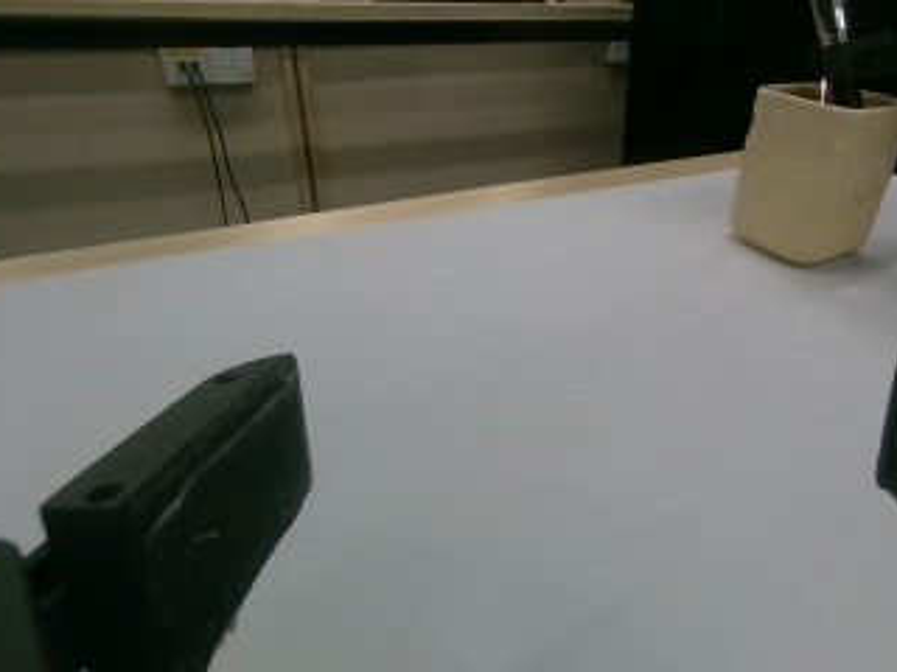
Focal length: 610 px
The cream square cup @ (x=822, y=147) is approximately 10 cm in width.
